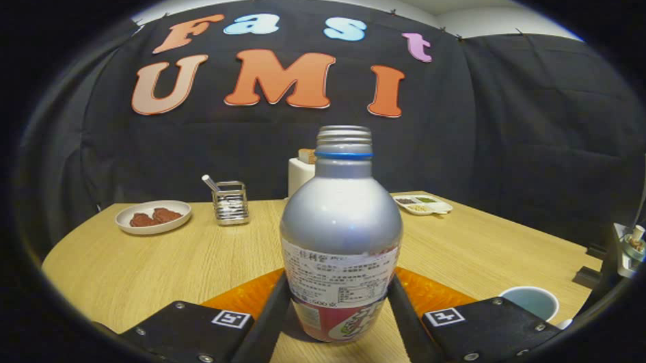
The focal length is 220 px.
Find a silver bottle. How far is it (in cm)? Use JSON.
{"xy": [342, 219], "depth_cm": 9.4}
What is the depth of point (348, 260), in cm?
9.4
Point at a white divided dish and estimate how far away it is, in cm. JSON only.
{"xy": [176, 206], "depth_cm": 45.9}
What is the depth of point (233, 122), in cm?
54.3
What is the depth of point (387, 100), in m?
0.624
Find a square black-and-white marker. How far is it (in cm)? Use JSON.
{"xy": [230, 318], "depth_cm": 6.9}
